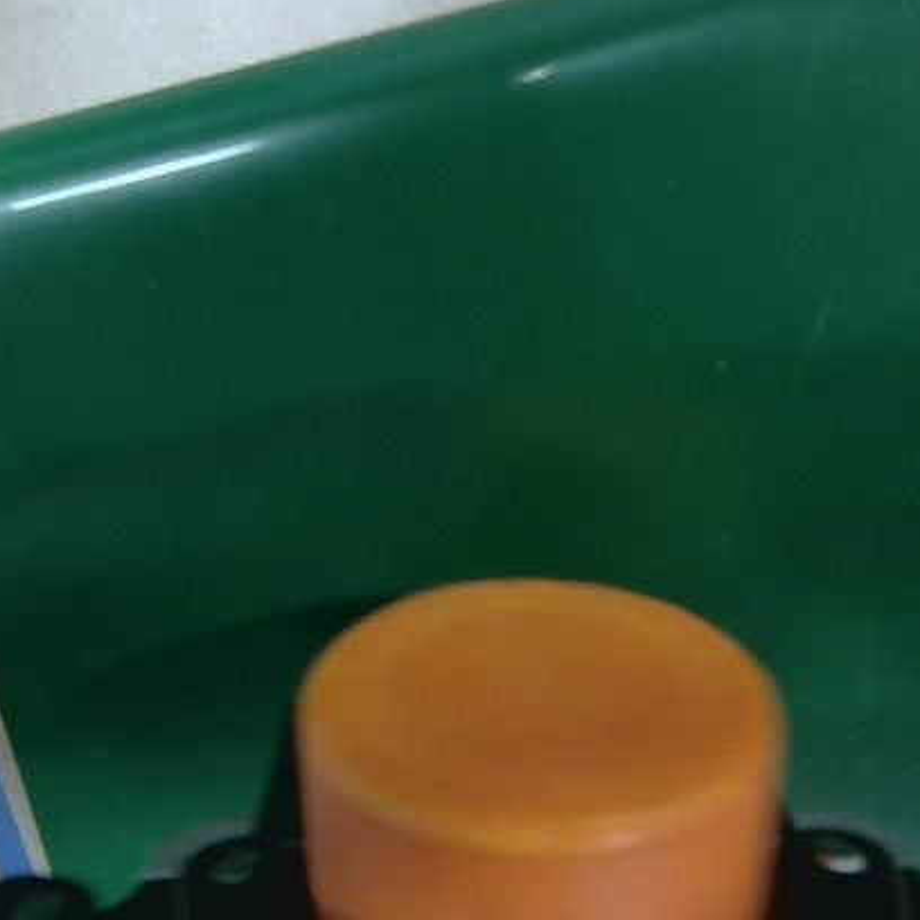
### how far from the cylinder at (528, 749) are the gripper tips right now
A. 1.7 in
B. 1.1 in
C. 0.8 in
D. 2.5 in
A

